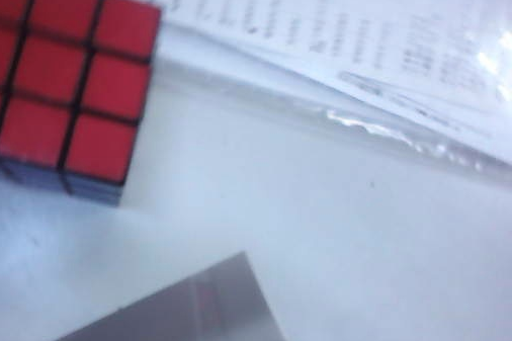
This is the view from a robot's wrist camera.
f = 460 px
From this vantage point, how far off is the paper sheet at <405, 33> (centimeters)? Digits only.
20.7
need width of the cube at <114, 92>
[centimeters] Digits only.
1.7
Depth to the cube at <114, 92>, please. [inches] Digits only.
5.3
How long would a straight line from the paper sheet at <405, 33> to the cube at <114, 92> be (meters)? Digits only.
0.145
